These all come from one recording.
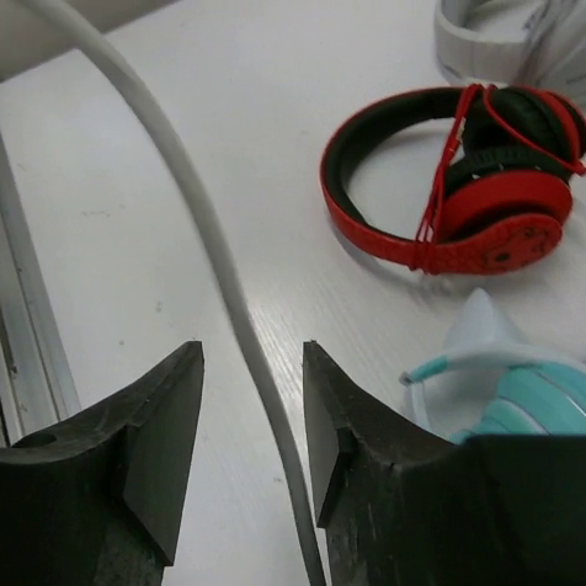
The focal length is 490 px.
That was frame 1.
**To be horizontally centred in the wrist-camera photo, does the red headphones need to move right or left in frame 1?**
Left

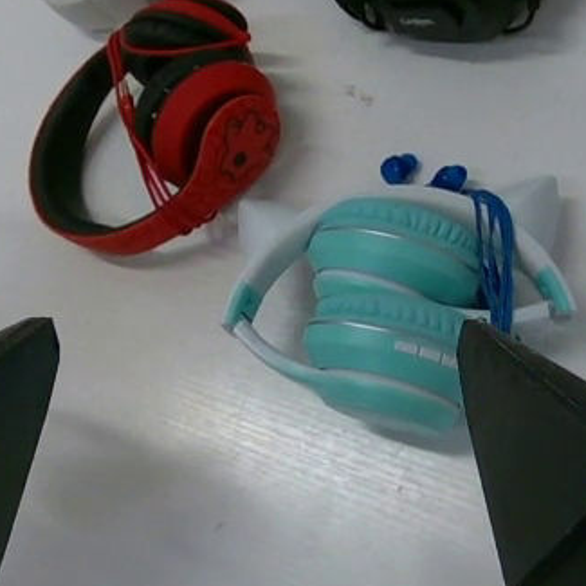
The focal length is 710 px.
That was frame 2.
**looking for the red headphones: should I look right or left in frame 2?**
Left

